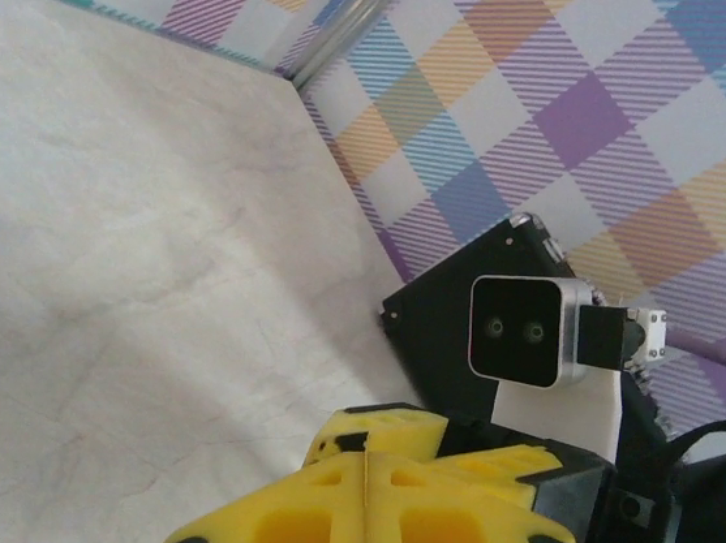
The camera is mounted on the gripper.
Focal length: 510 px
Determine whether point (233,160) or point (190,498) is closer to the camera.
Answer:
Point (190,498)
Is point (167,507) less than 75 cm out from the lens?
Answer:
Yes
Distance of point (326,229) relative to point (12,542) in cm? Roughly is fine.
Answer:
Approximately 46 cm
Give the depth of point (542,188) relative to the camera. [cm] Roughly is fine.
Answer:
Approximately 68 cm
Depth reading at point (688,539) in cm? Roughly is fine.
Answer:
Approximately 19 cm
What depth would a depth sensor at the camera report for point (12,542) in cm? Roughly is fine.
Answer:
Approximately 26 cm
